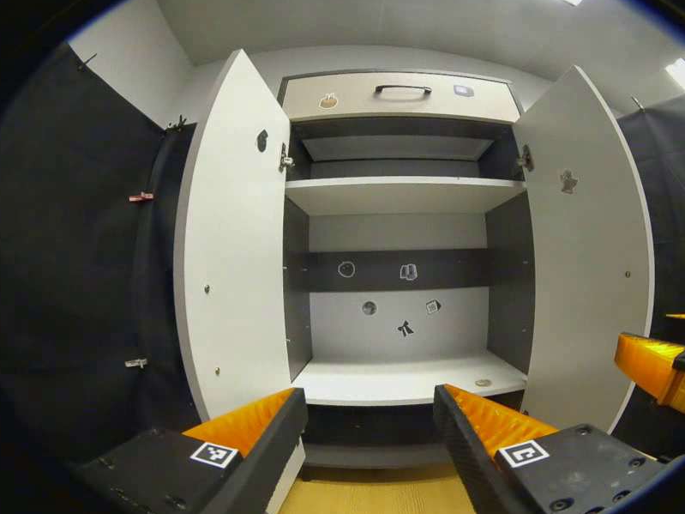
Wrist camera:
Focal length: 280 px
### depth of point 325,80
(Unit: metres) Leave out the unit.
0.507

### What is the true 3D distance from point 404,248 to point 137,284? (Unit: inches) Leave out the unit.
38.2

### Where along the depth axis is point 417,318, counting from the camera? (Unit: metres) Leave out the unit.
0.710

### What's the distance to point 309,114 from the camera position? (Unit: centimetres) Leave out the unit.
49.9

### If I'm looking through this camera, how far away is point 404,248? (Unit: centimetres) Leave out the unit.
73.1

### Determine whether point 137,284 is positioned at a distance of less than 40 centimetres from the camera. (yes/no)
no

